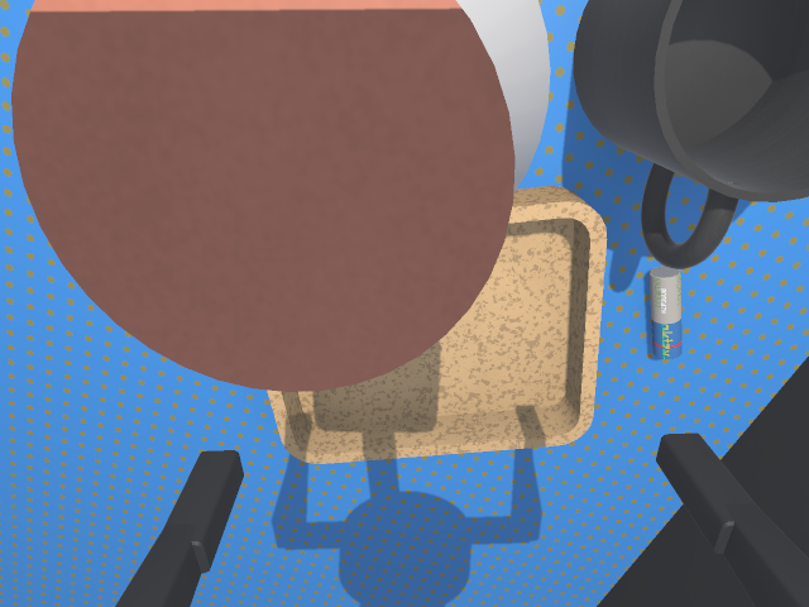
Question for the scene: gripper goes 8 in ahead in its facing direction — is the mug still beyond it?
No.
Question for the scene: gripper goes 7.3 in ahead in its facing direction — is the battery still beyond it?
No.
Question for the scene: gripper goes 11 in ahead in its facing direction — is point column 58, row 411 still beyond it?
No.
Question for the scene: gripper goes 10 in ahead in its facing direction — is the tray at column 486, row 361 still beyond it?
No.
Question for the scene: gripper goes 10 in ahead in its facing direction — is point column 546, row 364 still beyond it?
No.
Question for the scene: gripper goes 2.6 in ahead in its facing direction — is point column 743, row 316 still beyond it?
Yes.
